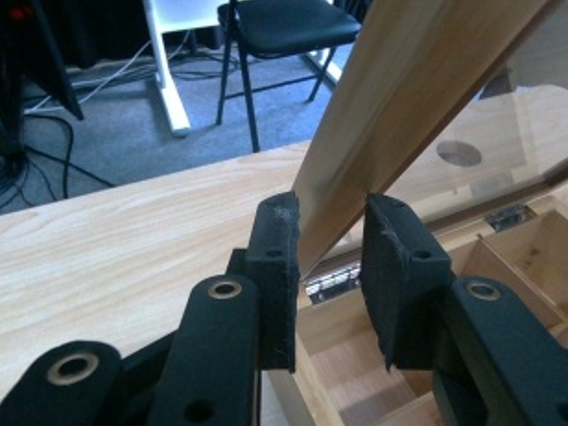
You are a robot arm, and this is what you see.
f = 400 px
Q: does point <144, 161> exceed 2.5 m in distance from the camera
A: no
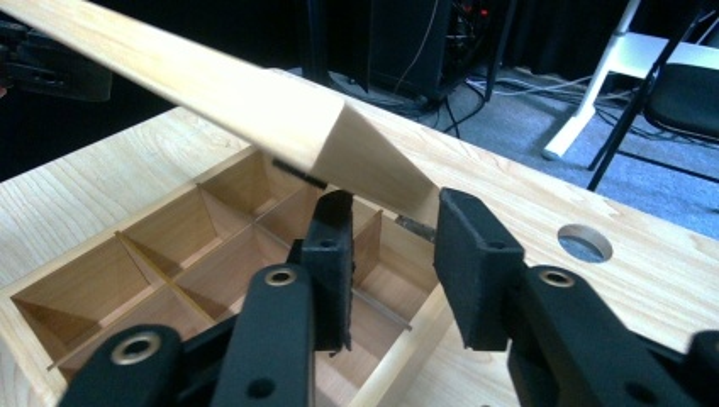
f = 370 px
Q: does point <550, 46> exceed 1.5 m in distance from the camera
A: yes
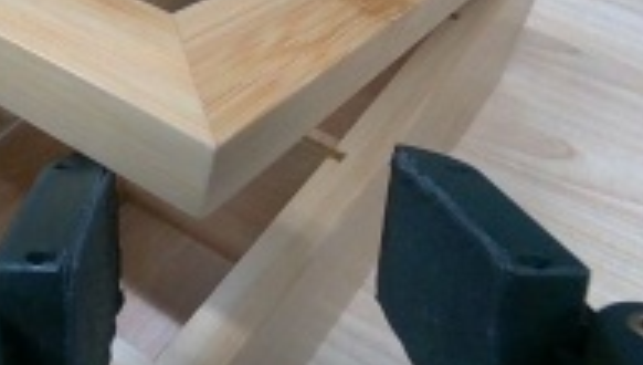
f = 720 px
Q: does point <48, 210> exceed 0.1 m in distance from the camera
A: no
